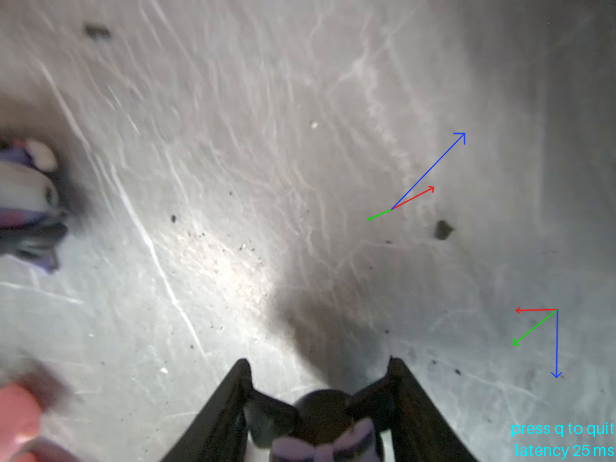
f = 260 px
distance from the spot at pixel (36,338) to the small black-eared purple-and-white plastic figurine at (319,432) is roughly 138mm
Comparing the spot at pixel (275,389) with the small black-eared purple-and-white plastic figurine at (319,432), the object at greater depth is the spot at pixel (275,389).
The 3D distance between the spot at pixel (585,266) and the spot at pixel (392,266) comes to 73mm.
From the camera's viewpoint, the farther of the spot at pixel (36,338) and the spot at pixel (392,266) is the spot at pixel (36,338).
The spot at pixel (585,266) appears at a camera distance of 95mm.
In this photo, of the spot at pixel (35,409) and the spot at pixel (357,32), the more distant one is the spot at pixel (35,409).
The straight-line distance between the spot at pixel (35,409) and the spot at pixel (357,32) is 209mm.
